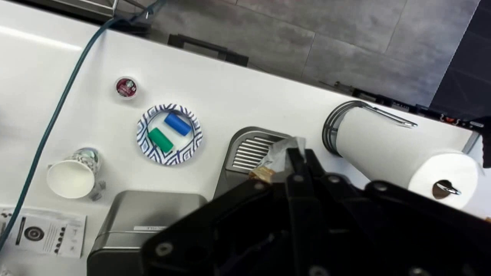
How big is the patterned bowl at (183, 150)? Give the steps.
True size: about 14.7 cm
Opposite edges: (142, 116), (194, 151)
Size in the image = sqrt((194 - 142)^2 + (151 - 116)^2) = 63 px
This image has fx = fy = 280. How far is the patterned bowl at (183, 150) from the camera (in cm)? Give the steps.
Distance from the camera = focal length * true size / size in the image = 280 * 14.7 / 63 = 65.3 cm
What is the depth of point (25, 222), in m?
0.702
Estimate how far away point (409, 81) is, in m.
1.783
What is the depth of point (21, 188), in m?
0.681
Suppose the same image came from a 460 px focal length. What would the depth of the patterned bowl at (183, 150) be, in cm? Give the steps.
Distance from the camera = focal length * true size / size in the image = 460 * 14.7 / 63 = 107.3 cm
